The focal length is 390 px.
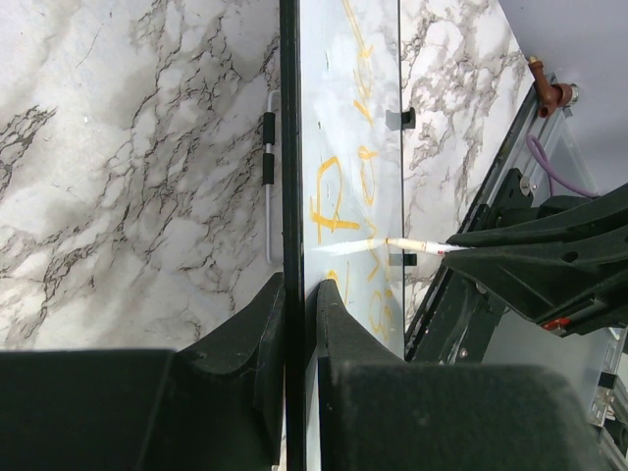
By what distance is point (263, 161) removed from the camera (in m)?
0.33

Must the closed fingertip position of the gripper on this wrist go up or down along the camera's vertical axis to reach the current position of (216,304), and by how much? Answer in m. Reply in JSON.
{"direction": "down", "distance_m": 0.033}

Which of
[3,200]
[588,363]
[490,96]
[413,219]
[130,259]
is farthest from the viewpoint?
[588,363]

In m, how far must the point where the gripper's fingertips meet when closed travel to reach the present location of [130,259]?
0.18

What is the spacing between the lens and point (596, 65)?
1.943ft

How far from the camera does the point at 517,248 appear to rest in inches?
10.28

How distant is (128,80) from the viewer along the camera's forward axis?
27.1cm

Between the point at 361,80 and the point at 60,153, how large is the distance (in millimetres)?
198

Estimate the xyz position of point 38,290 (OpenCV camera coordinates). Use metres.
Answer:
(-0.176, 0.032, 0.241)

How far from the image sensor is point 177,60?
0.952 ft

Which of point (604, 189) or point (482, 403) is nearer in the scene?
point (482, 403)

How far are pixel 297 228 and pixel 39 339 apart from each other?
217 mm

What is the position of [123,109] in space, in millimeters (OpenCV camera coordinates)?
(-136, -92, 269)

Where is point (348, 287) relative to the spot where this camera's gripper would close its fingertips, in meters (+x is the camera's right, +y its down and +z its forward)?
(0.022, 0.004, 0.038)

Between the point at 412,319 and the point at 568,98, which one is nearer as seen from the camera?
the point at 412,319

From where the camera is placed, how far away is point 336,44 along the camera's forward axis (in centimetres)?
17.5

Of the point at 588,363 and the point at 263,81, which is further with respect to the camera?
the point at 588,363

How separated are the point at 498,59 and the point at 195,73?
46.6cm

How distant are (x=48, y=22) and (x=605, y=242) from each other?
1.227 ft

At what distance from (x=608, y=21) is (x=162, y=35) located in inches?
23.92

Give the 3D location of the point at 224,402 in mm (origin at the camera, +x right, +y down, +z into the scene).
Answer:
(-12, 21, 51)

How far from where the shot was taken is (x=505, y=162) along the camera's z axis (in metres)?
0.56

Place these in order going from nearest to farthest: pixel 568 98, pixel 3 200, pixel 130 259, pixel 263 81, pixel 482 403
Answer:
pixel 482 403 < pixel 3 200 < pixel 130 259 < pixel 263 81 < pixel 568 98

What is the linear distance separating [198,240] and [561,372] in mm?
676

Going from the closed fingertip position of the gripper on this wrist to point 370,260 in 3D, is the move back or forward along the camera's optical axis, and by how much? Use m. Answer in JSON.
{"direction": "forward", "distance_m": 0.088}

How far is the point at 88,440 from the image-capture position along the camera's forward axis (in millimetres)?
30

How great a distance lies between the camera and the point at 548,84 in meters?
0.61
